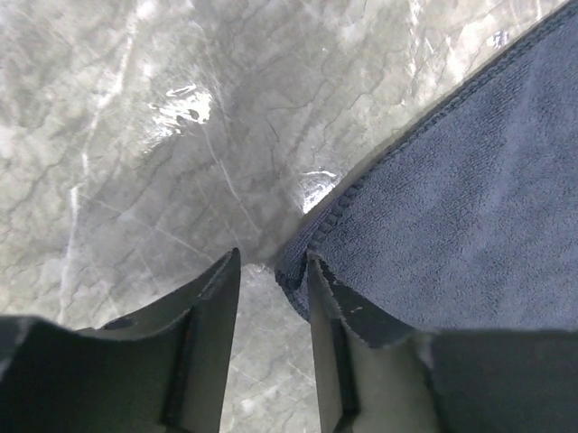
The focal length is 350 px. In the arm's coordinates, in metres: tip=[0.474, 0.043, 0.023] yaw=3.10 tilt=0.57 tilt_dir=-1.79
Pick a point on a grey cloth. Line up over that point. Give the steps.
Grey cloth: pixel (454, 234)
Where the gripper would land: (272, 252)
Error right in the image ≈ 0.087 m
Error up in the image ≈ 0.005 m
Image right, in the arm's axes = (cos(yaw), sin(yaw)) = (cos(3.10), sin(3.10)) = (-0.999, 0.042)
Image up, in the arm's axes = (-sin(yaw), cos(yaw)) = (-0.042, -0.999)
Move = error right · image right + error up · image up = 0.087 · (-0.999, 0.042) + 0.005 · (-0.042, -0.999) = (-0.087, -0.001) m
Goal = tip + move = (0.474, 0.043) + (-0.087, -0.001) = (0.387, 0.042) m
Distance to move = √((-0.087)² + (-0.001)²) = 0.087 m
Lined up before moving (within 0.02 m)? 0.087 ≥ 0.02, so no
